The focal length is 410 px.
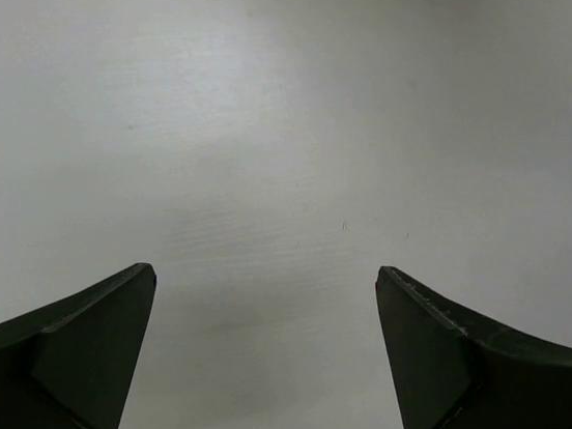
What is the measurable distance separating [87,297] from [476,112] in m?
0.316

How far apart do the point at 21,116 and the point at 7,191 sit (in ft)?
0.168

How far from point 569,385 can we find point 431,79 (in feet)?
0.998

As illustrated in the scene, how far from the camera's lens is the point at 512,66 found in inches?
12.89

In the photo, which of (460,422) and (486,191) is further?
(486,191)

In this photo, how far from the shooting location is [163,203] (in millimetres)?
290

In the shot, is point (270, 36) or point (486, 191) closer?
point (270, 36)

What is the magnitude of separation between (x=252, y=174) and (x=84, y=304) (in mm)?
206

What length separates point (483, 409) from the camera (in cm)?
7.1

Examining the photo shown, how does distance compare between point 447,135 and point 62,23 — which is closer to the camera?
point 62,23

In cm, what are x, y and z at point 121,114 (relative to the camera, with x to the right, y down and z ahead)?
(-11.4, -6.9, 28.0)

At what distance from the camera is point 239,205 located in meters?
0.300

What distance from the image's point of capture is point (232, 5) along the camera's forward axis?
28.7 centimetres

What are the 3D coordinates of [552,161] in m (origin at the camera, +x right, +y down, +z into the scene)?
(0.222, -0.044, 0.341)

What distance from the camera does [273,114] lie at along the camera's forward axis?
0.979 ft

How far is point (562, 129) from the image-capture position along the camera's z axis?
1.115 ft

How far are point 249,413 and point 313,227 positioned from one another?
0.157 metres

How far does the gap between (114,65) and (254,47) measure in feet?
0.319

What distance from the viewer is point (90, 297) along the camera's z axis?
0.349ft

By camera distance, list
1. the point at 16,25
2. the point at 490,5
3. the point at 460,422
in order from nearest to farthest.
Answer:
the point at 460,422
the point at 16,25
the point at 490,5

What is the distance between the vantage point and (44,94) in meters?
0.271

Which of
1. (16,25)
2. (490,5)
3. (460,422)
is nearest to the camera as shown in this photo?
(460,422)

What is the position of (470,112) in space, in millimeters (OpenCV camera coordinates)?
(146, -80, 325)
